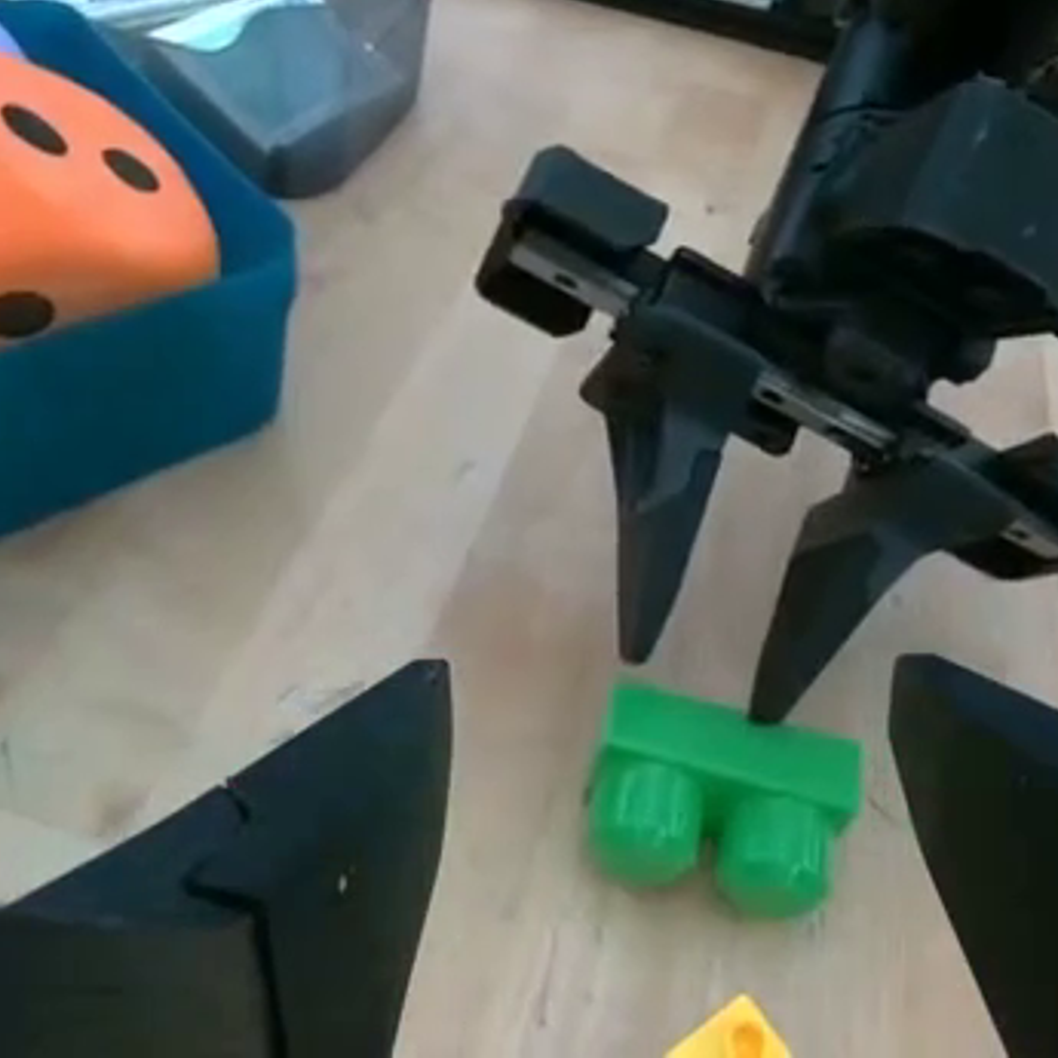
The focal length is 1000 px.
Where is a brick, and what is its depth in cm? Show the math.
Location: (725, 798)
Edge pixels: (594, 771), (839, 837)
Span in pixels = √((839 − 594)² + (837 − 771)²) = 254 px
Physical span ≈ 6.0 cm
Depth = focal length × physical span ÷ span in pixels = 1000 × 6.0 ÷ 254 = 23.6 cm
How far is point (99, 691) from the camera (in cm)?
25.6
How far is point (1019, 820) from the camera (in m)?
0.080
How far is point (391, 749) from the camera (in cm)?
8.2
